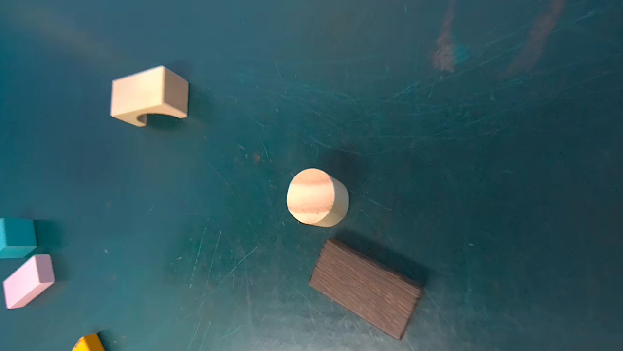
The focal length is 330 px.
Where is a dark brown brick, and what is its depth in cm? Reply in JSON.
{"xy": [367, 289], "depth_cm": 18.6}
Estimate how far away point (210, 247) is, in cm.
25.6
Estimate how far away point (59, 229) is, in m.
0.344
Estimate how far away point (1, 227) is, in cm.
33.9
